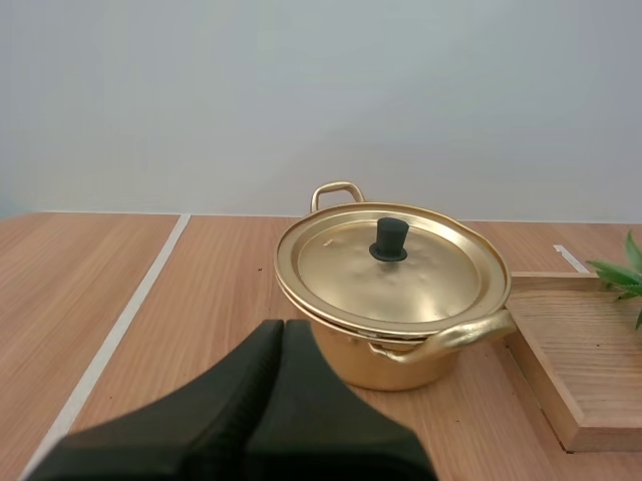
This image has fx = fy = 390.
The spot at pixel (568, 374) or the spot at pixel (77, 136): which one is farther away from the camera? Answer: the spot at pixel (77, 136)
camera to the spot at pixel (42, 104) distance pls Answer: approx. 416 millimeters
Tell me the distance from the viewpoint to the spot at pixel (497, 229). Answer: approx. 487 millimeters
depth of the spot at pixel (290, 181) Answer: approx. 471 millimeters
